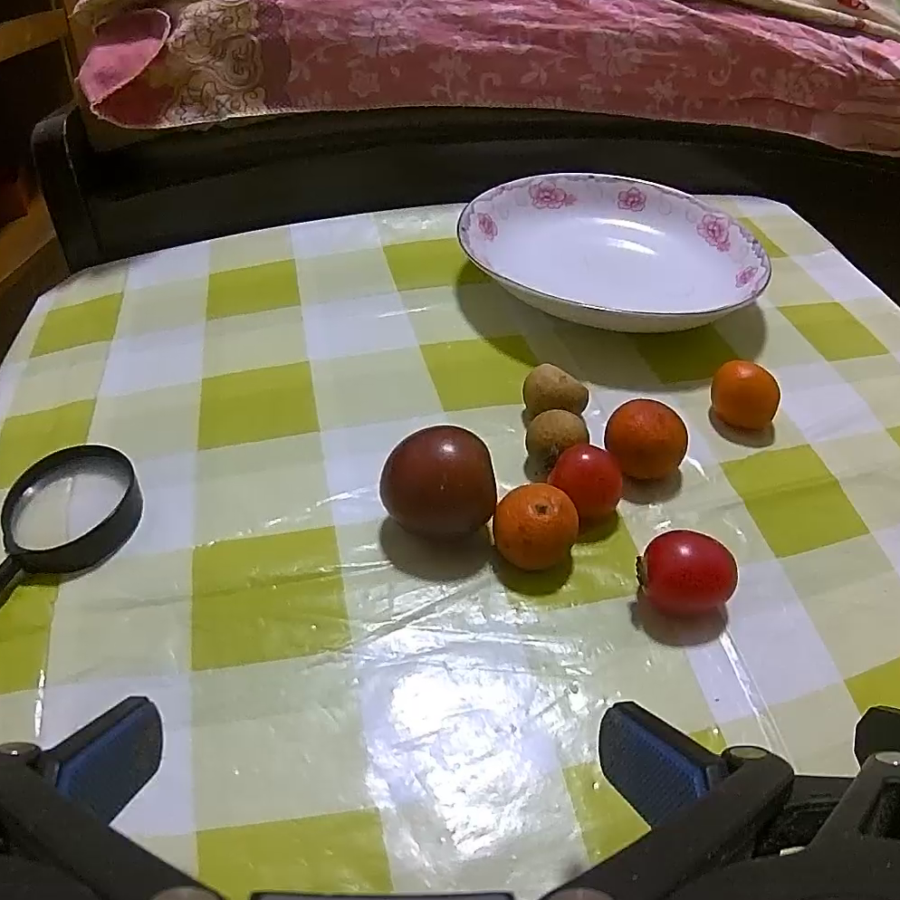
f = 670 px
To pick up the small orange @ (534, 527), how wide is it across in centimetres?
3.1
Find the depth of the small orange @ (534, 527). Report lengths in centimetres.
22.6
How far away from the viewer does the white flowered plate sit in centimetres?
37.7
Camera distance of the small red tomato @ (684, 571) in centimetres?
20.8
